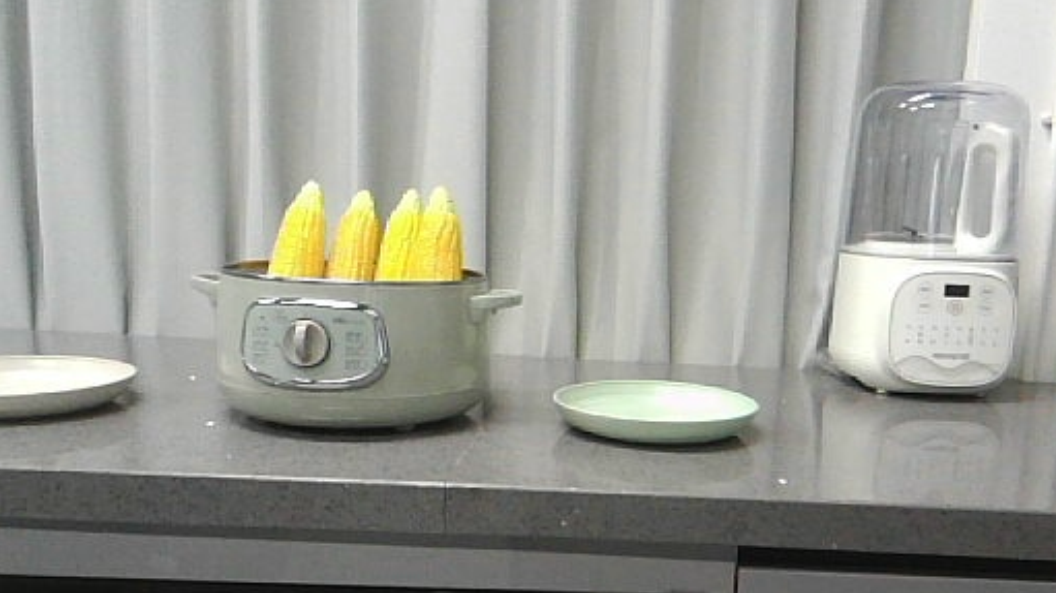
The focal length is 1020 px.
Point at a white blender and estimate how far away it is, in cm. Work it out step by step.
Location: (924, 313)
Edges: (918, 390), (936, 83)
Apparent span = √((936 − 918)² + (390 − 83)²) = 308 px
Physical span ≈ 35.9 cm
Distance = focal length × physical span ÷ apparent span = 1020 × 35.9 ÷ 308 = 118.9 cm
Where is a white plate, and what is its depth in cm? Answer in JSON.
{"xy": [23, 375], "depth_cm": 100.8}
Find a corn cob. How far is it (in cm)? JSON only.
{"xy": [298, 248], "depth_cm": 97.8}
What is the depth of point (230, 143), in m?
1.343
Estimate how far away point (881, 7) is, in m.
1.305
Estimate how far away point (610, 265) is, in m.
1.383
